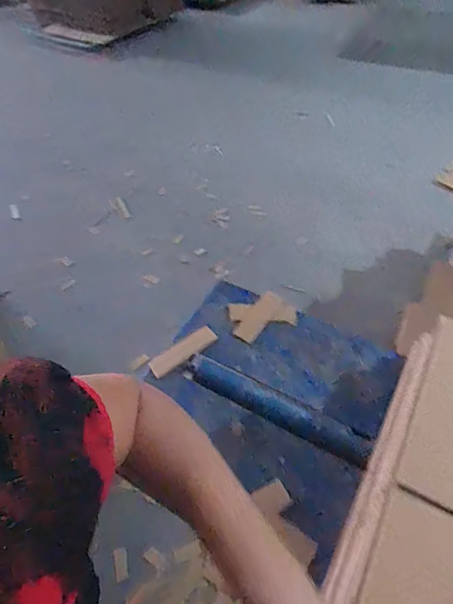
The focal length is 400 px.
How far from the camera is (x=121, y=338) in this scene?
753 millimetres

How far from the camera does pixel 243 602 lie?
11.41 inches

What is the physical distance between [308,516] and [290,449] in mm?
93

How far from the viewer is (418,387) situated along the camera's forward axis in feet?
1.57

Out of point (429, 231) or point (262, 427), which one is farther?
point (429, 231)

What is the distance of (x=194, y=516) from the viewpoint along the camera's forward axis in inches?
12.64

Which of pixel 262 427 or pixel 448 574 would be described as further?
pixel 262 427

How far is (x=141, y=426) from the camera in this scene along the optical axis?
0.34 meters

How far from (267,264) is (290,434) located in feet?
5.15

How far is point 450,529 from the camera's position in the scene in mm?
358

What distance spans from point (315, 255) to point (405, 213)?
52.4 cm

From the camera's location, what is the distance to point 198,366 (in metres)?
0.70

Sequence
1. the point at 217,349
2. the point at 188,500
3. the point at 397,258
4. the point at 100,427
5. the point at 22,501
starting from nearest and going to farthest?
the point at 22,501 < the point at 100,427 < the point at 188,500 < the point at 217,349 < the point at 397,258

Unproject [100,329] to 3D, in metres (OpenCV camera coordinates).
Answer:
(-0.228, 0.049, 0.728)

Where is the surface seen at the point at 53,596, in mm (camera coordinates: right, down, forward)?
(-84, 143, 196)

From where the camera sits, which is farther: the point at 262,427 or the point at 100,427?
the point at 262,427

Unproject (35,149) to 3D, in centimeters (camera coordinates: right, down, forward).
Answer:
(-18.2, -14.6, 38.4)

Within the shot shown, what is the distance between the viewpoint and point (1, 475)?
0.608ft

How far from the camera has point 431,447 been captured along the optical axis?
1.383ft

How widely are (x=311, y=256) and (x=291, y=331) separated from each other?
1.49m

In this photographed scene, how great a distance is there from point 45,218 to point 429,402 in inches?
19.76

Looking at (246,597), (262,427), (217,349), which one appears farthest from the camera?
(217,349)

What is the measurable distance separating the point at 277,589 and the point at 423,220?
216.5 cm
